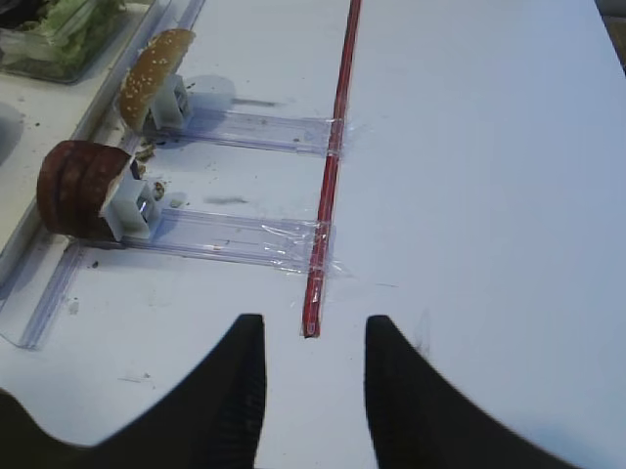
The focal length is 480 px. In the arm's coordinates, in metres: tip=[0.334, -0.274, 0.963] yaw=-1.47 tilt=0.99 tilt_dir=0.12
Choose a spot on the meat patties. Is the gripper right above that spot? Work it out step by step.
Meat patties: pixel (73, 186)
Spot straight below the gripper: (318, 461)
Error right in the image ~ -0.148 m
Error up in the image ~ 0.142 m
Image right, in the arm's axes = (cos(yaw), sin(yaw)) = (cos(-1.47), sin(-1.47)) = (0.101, -0.995)
Image up, in the arm's axes = (-sin(yaw), cos(yaw)) = (0.995, 0.101)
Move = error right * image right + error up * image up = -0.148 * (0.101, -0.995) + 0.142 * (0.995, 0.101) = (0.126, 0.162) m
New position = tip + move = (0.334, -0.274) + (0.126, 0.162) = (0.460, -0.112) m
Distance to move = sqrt(0.126**2 + 0.162**2) = 0.205 m
Lined up (within 0.02 m)? 0.205 >= 0.02, so no
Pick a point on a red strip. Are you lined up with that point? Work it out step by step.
Red strip: pixel (327, 186)
Spot straight below the gripper: (318, 461)
Error right in the image ~ 0.006 m
Error up in the image ~ 0.191 m
Image right, in the arm's axes = (cos(yaw), sin(yaw)) = (cos(-1.47), sin(-1.47)) = (0.101, -0.995)
Image up, in the arm's axes = (-sin(yaw), cos(yaw)) = (0.995, 0.101)
Move = error right * image right + error up * image up = 0.006 * (0.101, -0.995) + 0.191 * (0.995, 0.101) = (0.191, 0.013) m
New position = tip + move = (0.334, -0.274) + (0.191, 0.013) = (0.525, -0.261) m
Distance to move = sqrt(0.191**2 + 0.013**2) = 0.191 m
Lined up (within 0.02 m)? 0.191 >= 0.02, so no
